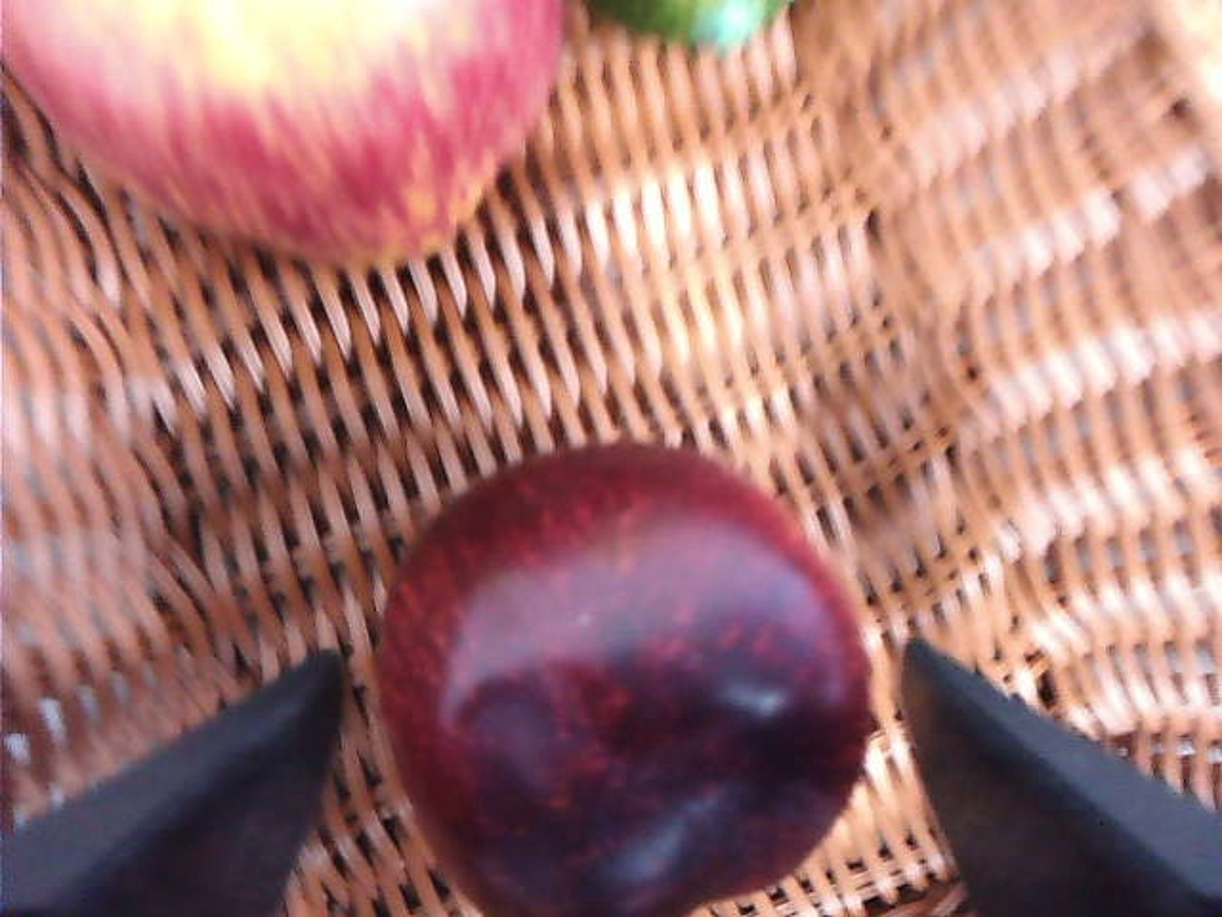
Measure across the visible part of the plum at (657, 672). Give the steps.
True size ≈ 5.7 cm
Opposite edges: (392, 744), (857, 618)
Size in pixels = √((857 - 392)² + (744 - 618)²) = 482 px
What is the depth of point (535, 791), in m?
0.09
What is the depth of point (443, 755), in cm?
9.5
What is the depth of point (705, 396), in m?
0.16
